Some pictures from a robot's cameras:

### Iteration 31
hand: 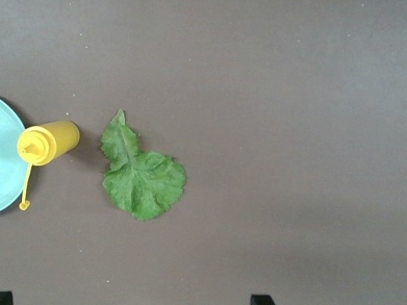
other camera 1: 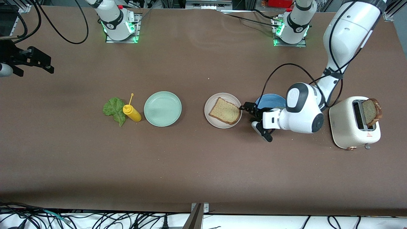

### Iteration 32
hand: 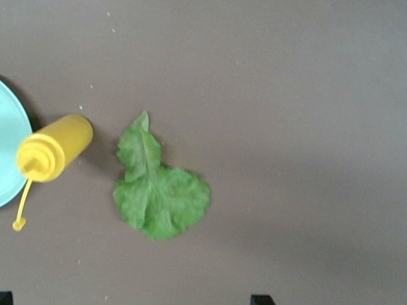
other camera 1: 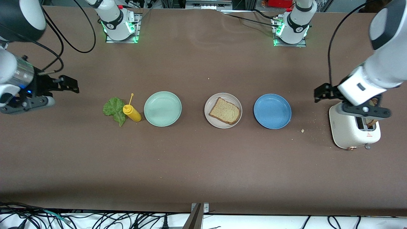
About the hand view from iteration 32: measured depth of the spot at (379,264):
0.570 m.
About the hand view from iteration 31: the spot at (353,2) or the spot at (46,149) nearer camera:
The spot at (46,149).
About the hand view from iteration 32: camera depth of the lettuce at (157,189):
0.522 m.
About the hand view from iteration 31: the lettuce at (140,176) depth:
0.609 m.
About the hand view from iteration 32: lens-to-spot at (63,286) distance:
0.564 m.
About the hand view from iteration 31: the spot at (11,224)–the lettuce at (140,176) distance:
0.226 m.
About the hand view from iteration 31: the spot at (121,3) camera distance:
0.580 m.
